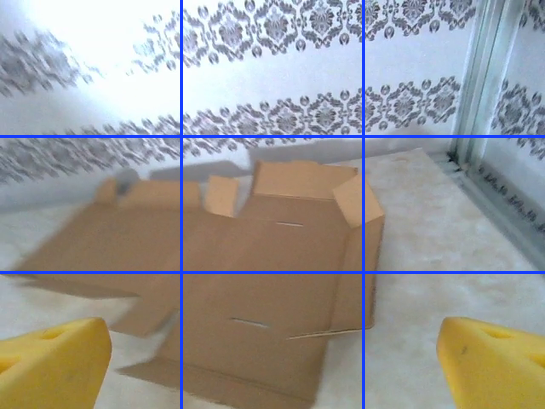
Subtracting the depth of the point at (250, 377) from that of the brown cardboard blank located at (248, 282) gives 8.1 cm.
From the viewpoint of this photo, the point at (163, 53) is 44.6 cm away.
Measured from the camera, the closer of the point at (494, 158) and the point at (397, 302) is the point at (397, 302).
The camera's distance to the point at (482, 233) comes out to 37.2 cm.
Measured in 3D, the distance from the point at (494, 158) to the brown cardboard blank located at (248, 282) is 40.4 cm.
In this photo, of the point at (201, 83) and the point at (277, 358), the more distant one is the point at (201, 83).
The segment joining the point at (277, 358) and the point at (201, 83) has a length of 37.2 cm.
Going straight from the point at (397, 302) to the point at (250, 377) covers 15.0 cm.
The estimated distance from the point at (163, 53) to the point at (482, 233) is 45.4 cm.
